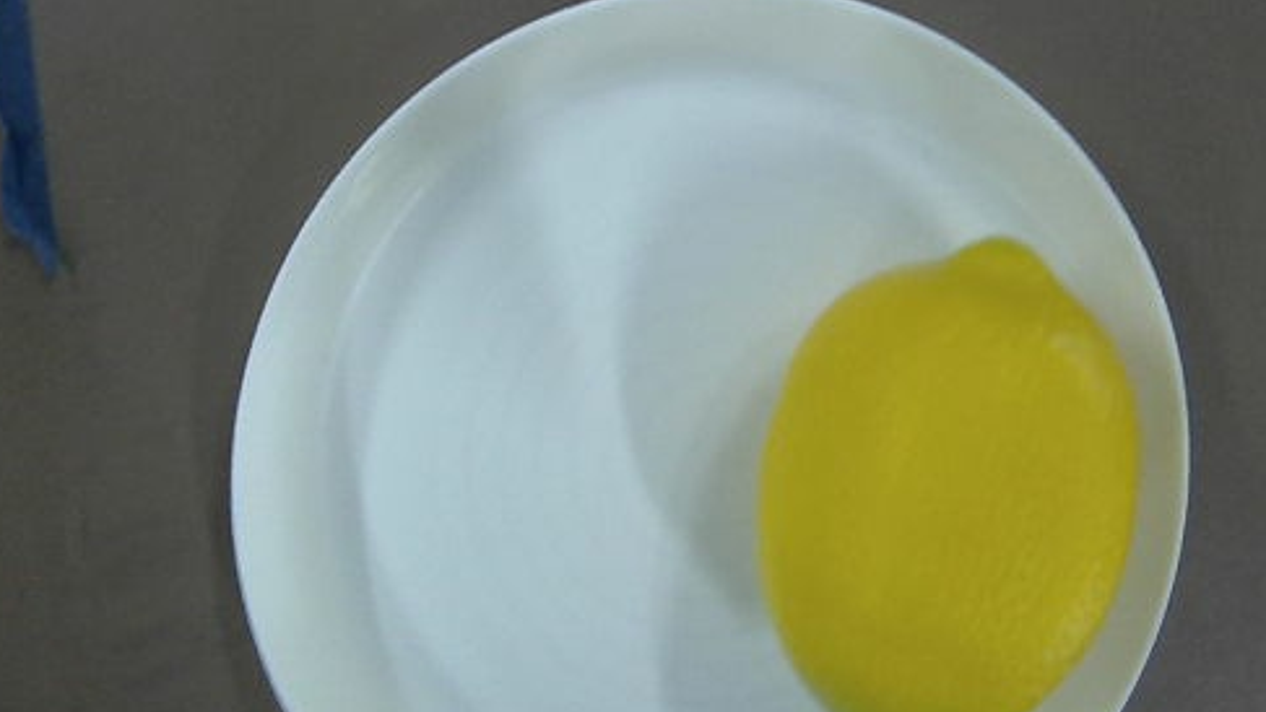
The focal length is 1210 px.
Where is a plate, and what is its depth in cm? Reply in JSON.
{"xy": [539, 313], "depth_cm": 24.1}
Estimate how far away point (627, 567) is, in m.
0.244
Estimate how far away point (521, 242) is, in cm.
24.0
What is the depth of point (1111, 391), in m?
0.213
